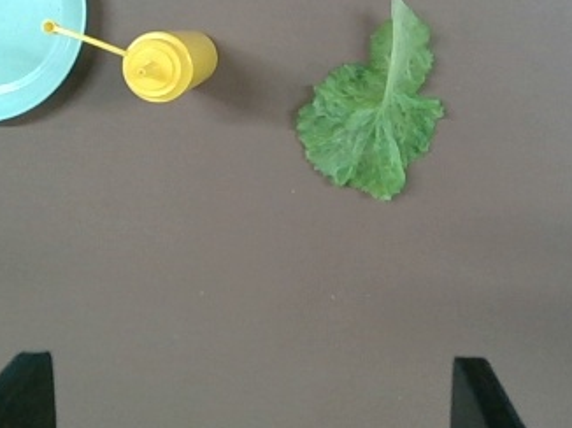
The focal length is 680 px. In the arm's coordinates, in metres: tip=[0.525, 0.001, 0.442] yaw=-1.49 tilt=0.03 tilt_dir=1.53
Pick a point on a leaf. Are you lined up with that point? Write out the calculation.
Leaf: pixel (364, 123)
Where the gripper would land: (303, 137)
Gap right in the picture ≈ 0.053 m
Gap up in the picture ≈ 0.013 m
Picture right, in the arm's axes = (cos(yaw), sin(yaw)) = (cos(-1.49), sin(-1.49)) = (0.081, -0.997)
Picture up, in the arm's axes = (-sin(yaw), cos(yaw)) = (0.997, 0.081)
Move = gap right × picture right + gap up × picture up = 0.053 × (0.081, -0.997) + 0.013 × (0.997, 0.081) = (0.017, -0.052) m
New position = tip + move = (0.525, 0.001) + (0.017, -0.052) = (0.542, -0.051) m
Distance to move = √(0.017² + (-0.052)²) = 0.055 m
Lined up (within 0.02 m)? 0.055 ≥ 0.02, so no
